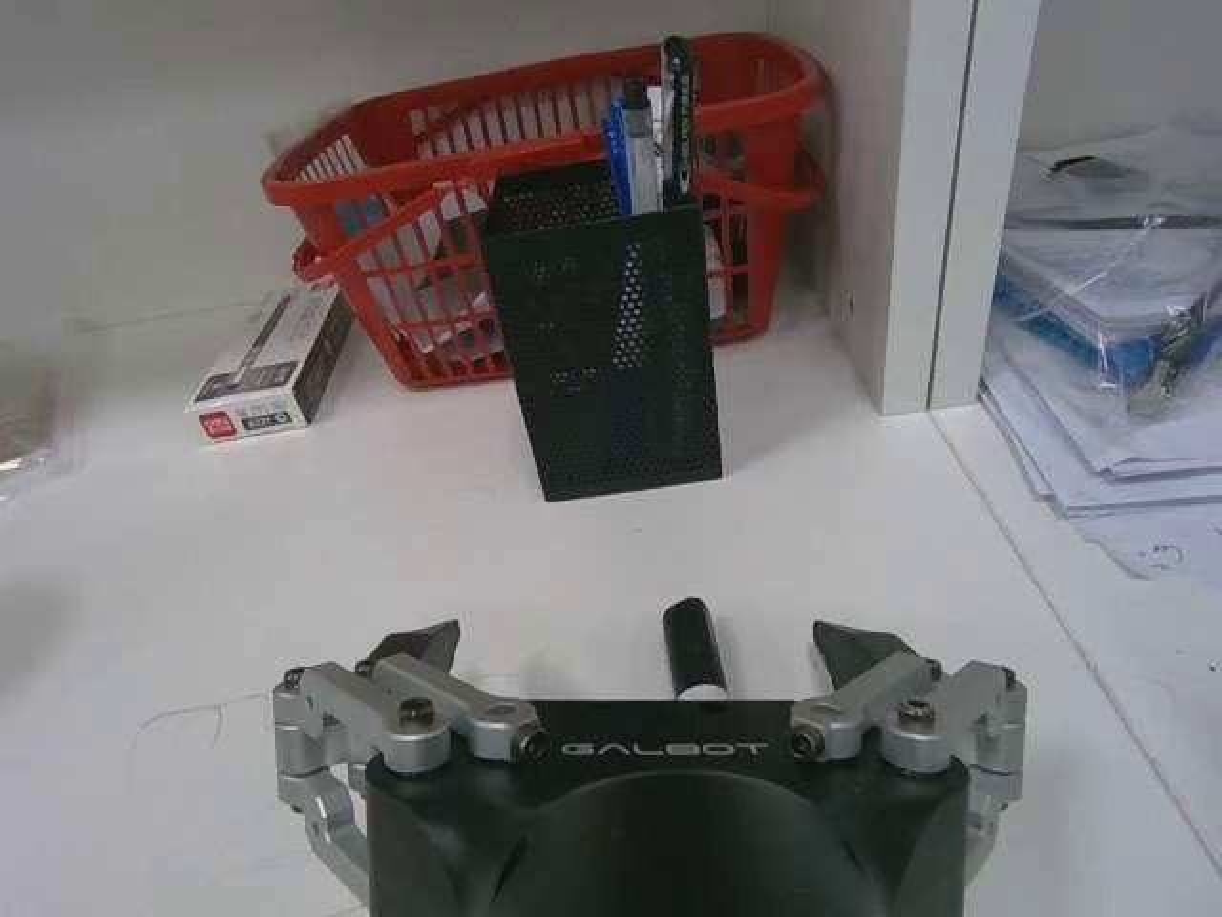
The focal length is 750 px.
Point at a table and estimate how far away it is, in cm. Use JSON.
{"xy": [230, 575], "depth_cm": 29.8}
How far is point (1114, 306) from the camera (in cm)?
27.4
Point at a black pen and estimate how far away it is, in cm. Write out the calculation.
Position in the image: (688, 648)
Edge pixels: (666, 653), (717, 644)
Span in pixels = √((717 − 666)² + (653 − 644)²) = 52 px
Physical span ≈ 1.5 cm
Distance = focal length × physical span / span in pixels = 750 × 1.5 / 52 = 21.6 cm
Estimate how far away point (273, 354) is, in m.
0.40
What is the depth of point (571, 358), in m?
0.26
